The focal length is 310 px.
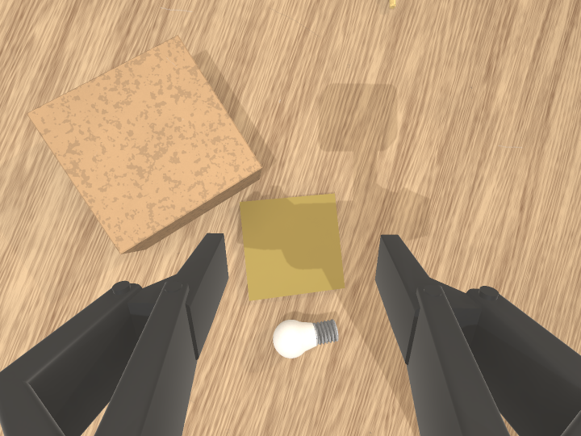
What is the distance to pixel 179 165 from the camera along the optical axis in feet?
0.640

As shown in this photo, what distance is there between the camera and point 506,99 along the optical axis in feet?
0.935

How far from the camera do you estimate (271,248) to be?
243 millimetres

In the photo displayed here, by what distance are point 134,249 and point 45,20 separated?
18.8 cm

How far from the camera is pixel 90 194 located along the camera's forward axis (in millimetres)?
187

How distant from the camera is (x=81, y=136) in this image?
18.8cm

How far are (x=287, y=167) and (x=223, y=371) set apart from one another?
0.166m

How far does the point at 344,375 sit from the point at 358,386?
16mm

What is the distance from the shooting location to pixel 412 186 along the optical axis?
26.9 centimetres

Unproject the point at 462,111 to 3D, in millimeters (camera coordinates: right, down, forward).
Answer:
(153, -94, 278)

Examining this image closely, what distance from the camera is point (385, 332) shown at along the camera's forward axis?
0.853 feet

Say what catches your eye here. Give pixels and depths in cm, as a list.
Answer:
- tile [291, 245]: 24.5 cm
- box [148, 145]: 19.3 cm
- bulb [303, 336]: 22.6 cm

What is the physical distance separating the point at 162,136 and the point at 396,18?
0.226 m

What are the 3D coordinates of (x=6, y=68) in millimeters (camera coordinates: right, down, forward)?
(-207, -109, 228)

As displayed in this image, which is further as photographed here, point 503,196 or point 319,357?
point 503,196

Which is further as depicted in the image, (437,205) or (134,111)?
(437,205)

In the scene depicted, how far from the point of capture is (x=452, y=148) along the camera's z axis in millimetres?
275

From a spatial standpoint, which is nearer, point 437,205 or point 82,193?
point 82,193
